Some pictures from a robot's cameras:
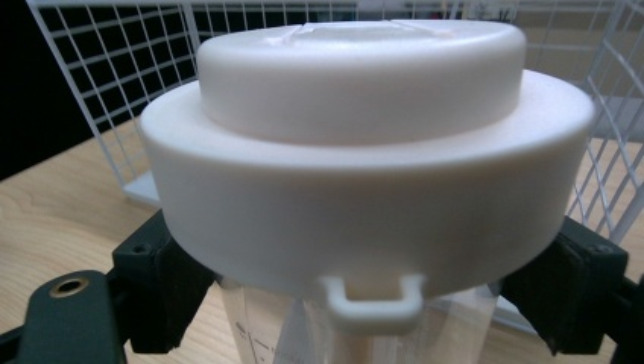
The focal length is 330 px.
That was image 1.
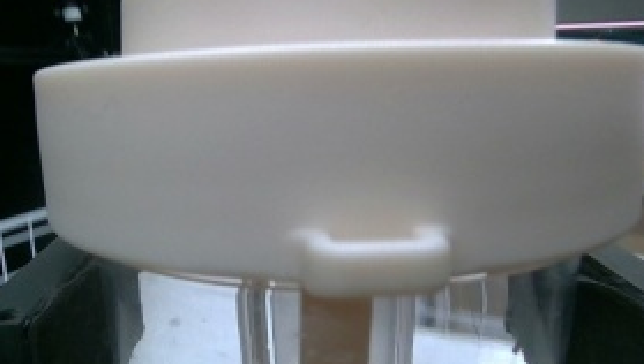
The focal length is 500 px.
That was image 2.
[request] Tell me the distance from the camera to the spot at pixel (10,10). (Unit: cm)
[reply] About 119.1 cm.
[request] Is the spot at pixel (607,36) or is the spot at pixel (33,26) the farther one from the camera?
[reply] The spot at pixel (607,36).
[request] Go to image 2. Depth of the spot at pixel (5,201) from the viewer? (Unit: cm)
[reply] About 120.6 cm.
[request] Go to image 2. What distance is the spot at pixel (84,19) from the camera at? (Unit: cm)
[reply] About 130.2 cm.
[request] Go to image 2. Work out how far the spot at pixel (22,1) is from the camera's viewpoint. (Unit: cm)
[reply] About 121.8 cm.
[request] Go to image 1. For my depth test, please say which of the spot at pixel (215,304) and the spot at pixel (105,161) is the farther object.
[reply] The spot at pixel (105,161).
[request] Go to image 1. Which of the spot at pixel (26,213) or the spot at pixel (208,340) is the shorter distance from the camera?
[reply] The spot at pixel (208,340).
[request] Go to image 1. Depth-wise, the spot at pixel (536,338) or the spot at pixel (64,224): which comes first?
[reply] The spot at pixel (536,338).
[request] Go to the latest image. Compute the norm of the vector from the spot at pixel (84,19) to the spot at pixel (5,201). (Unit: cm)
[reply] About 51.8 cm.
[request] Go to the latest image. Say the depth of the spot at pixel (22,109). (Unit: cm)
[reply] About 122.6 cm.
